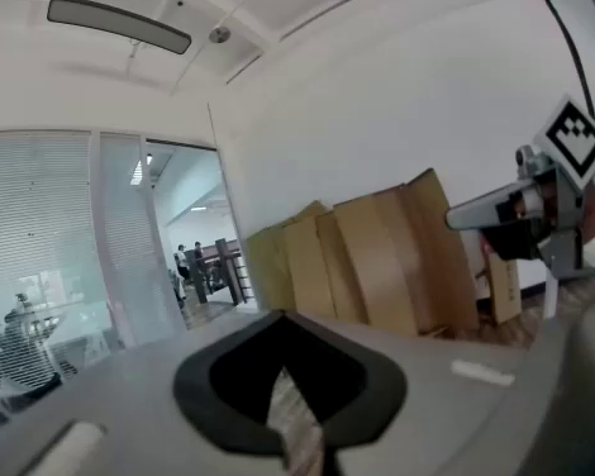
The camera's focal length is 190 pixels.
Query: How far back from the lens is the surface at (427, 290)?
Result: Roughly 1.28m
Query: What distance separates the surface at (434, 210) from the camera?
Result: Roughly 1.18m
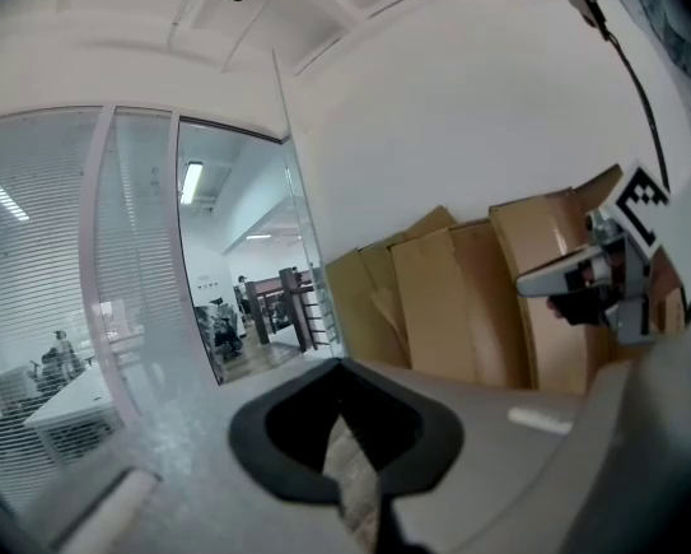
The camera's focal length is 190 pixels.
Query: How far back from the lens is the surface at (355, 171)?
Result: Roughly 1.27m
Query: What distance separates the surface at (447, 189) from the camera?
Result: Roughly 0.96m
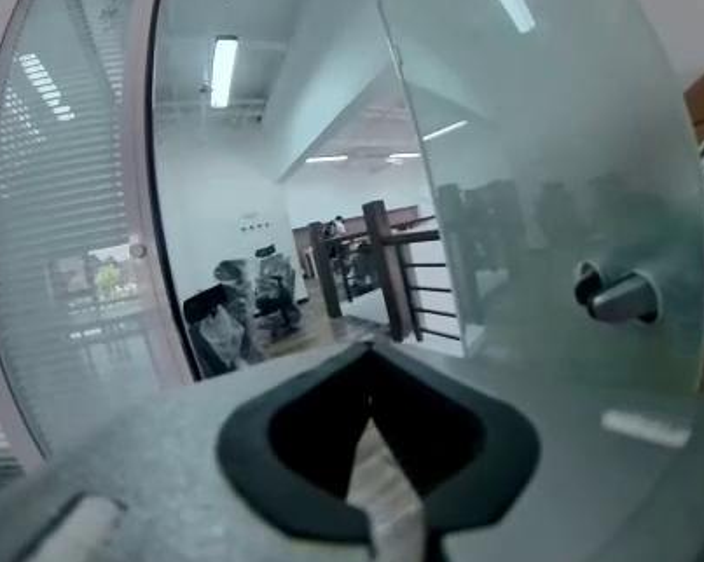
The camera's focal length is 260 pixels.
Query: How far back from the lens is the surface at (346, 325)?
Result: Roughly 2.88m
Query: What distance separates the surface at (165, 295) from the camera?
Result: Roughly 0.46m
